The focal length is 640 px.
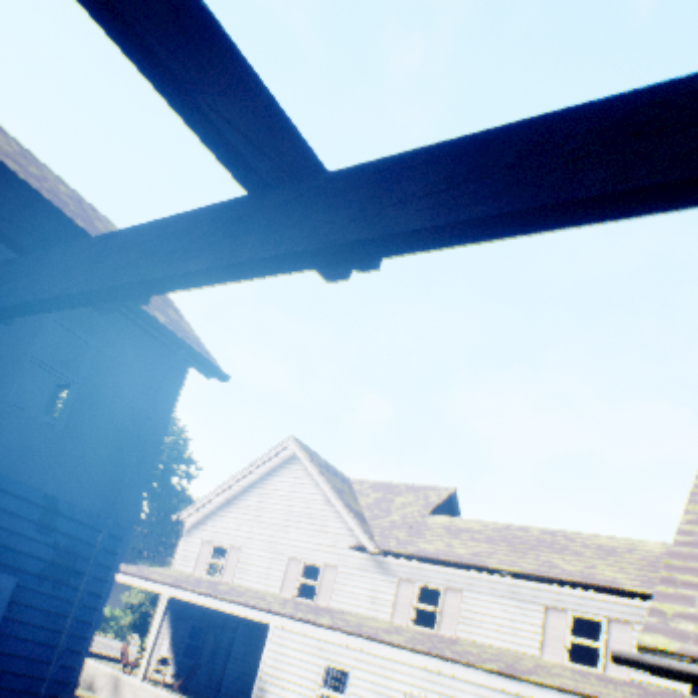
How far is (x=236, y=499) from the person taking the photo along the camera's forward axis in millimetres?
29175

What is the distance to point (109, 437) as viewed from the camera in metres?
10.3

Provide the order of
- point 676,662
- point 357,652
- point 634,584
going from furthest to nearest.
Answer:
1. point 634,584
2. point 357,652
3. point 676,662

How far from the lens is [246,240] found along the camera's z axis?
114 centimetres

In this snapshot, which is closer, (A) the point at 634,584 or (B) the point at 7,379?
(B) the point at 7,379

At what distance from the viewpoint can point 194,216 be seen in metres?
1.27

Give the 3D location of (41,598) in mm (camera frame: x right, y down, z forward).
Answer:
(-4699, 3809, 9019)

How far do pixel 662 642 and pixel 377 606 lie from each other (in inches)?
737

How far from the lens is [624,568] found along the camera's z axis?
21556 millimetres

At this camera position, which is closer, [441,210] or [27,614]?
[441,210]

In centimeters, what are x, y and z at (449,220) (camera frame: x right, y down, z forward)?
(13, -17, 93)

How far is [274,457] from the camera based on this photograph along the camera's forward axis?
29.4 metres

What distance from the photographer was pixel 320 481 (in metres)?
27.0

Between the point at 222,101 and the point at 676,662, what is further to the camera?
the point at 676,662

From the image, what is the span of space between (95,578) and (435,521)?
18563 millimetres

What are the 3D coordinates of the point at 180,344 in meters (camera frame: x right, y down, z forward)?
(-3.09, -0.07, 11.31)

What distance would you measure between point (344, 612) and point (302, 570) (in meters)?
3.08

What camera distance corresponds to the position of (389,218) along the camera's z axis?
99cm

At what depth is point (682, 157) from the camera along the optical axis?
0.80m

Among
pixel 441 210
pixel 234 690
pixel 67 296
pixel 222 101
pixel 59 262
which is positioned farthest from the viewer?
pixel 234 690

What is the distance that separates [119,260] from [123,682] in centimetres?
2170

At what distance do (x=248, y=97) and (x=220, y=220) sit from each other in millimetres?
220

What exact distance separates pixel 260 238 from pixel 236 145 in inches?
6.4
